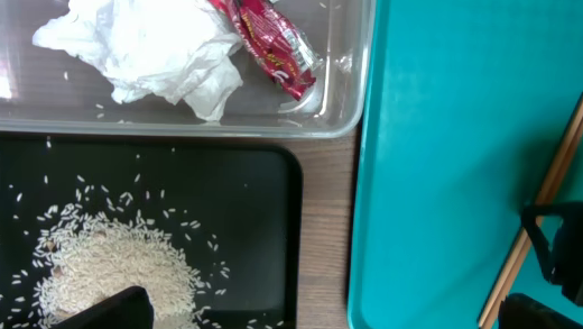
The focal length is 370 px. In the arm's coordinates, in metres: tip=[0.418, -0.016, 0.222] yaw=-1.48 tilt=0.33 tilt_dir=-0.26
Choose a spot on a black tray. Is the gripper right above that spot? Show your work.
Black tray: at (228, 182)
Where the gripper would land: (295, 180)
Offset right in the picture: about -0.057 m
Offset up in the picture: about -0.002 m
Picture right, in the arm's axes = (cos(yaw), sin(yaw)) = (cos(-1.48), sin(-1.48)) = (0.091, -0.996)
Picture up, in the arm's axes = (-sin(yaw), cos(yaw)) = (0.996, 0.091)
Move = offset right * picture right + offset up * picture up = -0.057 * (0.091, -0.996) + (-0.002) * (0.996, 0.091) = (-0.007, 0.057) m
Target = tip + move = (0.418, -0.016) + (-0.007, 0.057) = (0.411, 0.041) m
Distance to move = sqrt((-0.007)^2 + 0.057^2) = 0.057 m
Lined up (within 0.02 m)? 0.057 >= 0.02, so no
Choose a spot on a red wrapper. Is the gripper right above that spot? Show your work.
Red wrapper: at (279, 48)
Where the gripper would land: (295, 180)
Offset right in the picture: about -0.013 m
Offset up in the picture: about 0.103 m
Picture right, in the arm's axes = (cos(yaw), sin(yaw)) = (cos(-1.48), sin(-1.48)) = (0.091, -0.996)
Picture up, in the arm's axes = (-sin(yaw), cos(yaw)) = (0.996, 0.091)
Move = offset right * picture right + offset up * picture up = -0.013 * (0.091, -0.996) + 0.103 * (0.996, 0.091) = (0.101, 0.022) m
Target = tip + move = (0.418, -0.016) + (0.101, 0.022) = (0.519, 0.006) m
Distance to move = sqrt(0.101^2 + 0.022^2) = 0.103 m
Lined up (within 0.02 m)? 0.103 >= 0.02, so no
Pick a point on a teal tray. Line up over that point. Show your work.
Teal tray: at (494, 44)
Where the gripper would land: (295, 180)
Offset right in the picture: about 0.172 m
Offset up in the picture: about 0.119 m
Picture right, in the arm's axes = (cos(yaw), sin(yaw)) = (cos(-1.48), sin(-1.48)) = (0.091, -0.996)
Picture up, in the arm's axes = (-sin(yaw), cos(yaw)) = (0.996, 0.091)
Move = offset right * picture right + offset up * picture up = 0.172 * (0.091, -0.996) + 0.119 * (0.996, 0.091) = (0.134, -0.160) m
Target = tip + move = (0.418, -0.016) + (0.134, -0.160) = (0.552, -0.176) m
Distance to move = sqrt(0.134^2 + (-0.160)^2) = 0.209 m
Lined up before the move (within 0.02 m)? 0.209 >= 0.02, so no
